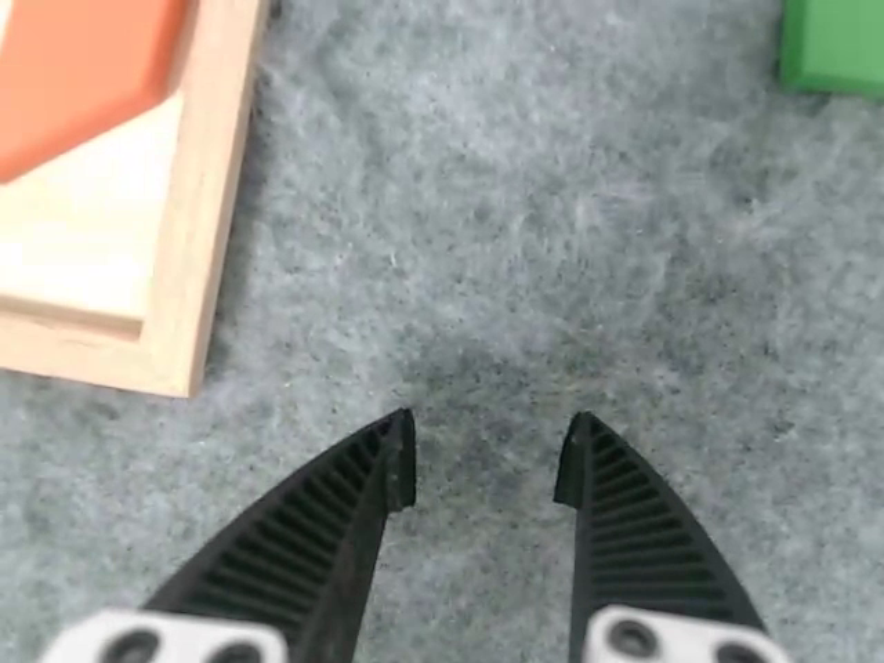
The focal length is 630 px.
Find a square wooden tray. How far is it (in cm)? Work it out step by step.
Position in the image: (115, 231)
Edge pixels: (40, 168), (232, 201)
Size in pixels = √((232 − 40)² + (201 − 168)²) = 195 px
Real size ≈ 3.9 cm
Distance = focal length × real size / size in pixels = 630 × 3.9 / 195 = 12.6 cm
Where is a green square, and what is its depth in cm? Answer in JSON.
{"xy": [833, 37], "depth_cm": 13.0}
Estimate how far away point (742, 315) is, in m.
0.144
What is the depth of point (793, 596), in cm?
14.9
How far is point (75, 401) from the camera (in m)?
0.131
